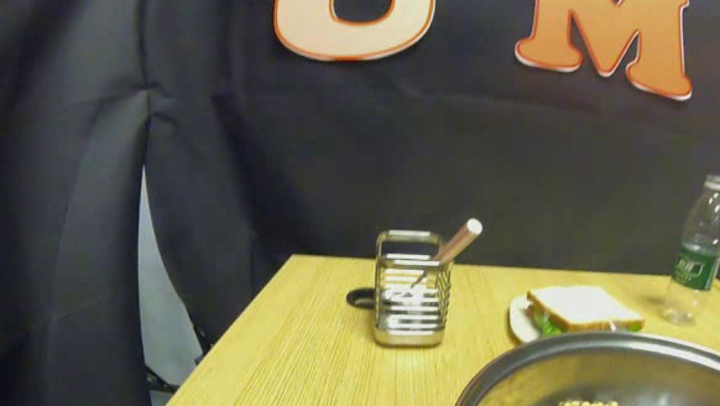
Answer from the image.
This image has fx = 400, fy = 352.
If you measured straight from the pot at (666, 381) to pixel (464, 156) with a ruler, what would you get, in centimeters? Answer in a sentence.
distance from the pot at (666, 381) to pixel (464, 156) is roughly 49.3 cm
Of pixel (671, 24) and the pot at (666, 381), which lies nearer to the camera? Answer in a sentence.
Of pixel (671, 24) and the pot at (666, 381), the one in front from the camera's view is the pot at (666, 381).
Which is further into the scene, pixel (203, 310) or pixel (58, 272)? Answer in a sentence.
Of pixel (203, 310) and pixel (58, 272), the more distant from the viewpoint is pixel (203, 310).
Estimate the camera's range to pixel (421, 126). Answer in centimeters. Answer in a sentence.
Along the camera's viewing axis, pixel (421, 126) is 63.4 cm out.
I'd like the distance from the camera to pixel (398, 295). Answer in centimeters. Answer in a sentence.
Looking through the camera, pixel (398, 295) is about 36.1 cm away.
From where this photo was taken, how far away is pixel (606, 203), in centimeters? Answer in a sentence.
The range from the camera to pixel (606, 203) is 60.6 cm.
